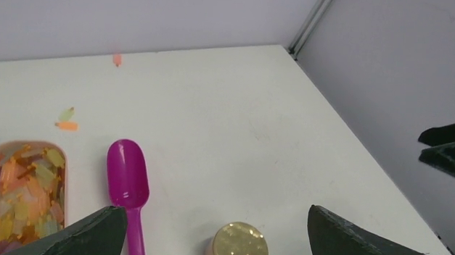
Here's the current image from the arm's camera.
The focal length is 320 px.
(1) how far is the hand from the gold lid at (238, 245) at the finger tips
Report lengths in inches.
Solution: 12.2 in
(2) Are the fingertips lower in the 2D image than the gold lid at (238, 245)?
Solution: No
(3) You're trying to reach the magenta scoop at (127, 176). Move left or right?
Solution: Left
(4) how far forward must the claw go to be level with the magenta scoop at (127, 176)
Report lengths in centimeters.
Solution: 22.1 cm
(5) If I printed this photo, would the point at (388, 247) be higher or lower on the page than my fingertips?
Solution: Lower
